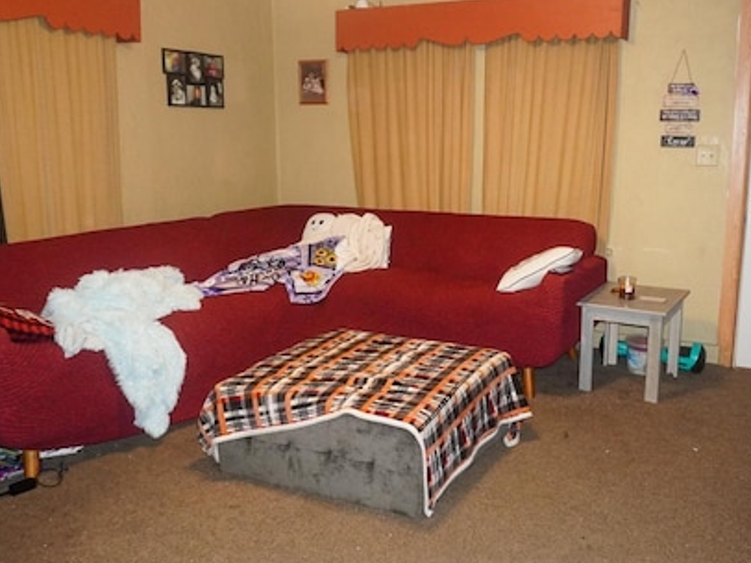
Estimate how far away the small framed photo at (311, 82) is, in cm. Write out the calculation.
Opposite edges: (312, 60), (313, 105)
Physical size ≈ 31.2 cm
Size in the image = √((313 - 312)² + (105 - 60)²) = 45 px
Focal length ≈ 760 px
Depth = focal length · physical size / size in the image = 760 · 31.2 / 45 = 526.9 cm
